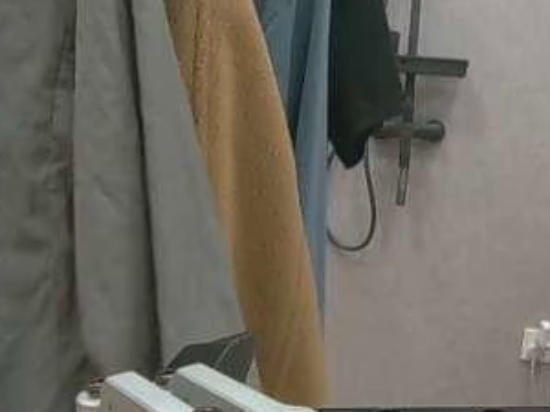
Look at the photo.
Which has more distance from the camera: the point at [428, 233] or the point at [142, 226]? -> The point at [428, 233].
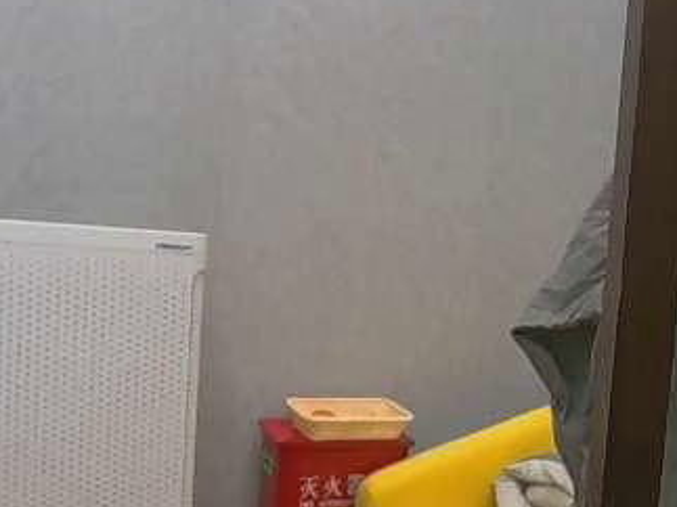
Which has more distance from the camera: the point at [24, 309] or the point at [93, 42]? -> The point at [93, 42].
